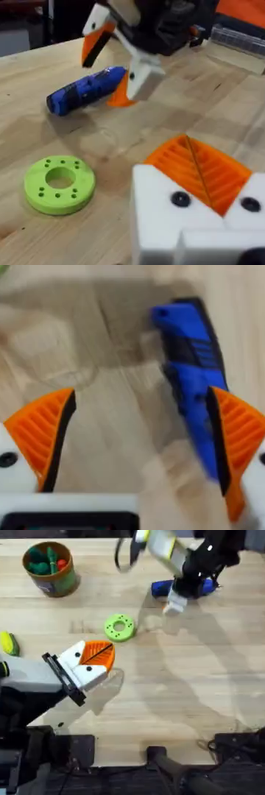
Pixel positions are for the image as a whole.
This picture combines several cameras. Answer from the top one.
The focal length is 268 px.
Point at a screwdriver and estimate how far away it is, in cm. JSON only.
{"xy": [86, 90], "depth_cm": 50.7}
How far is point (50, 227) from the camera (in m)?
0.308
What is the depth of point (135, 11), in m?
0.327
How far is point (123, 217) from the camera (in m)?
0.332
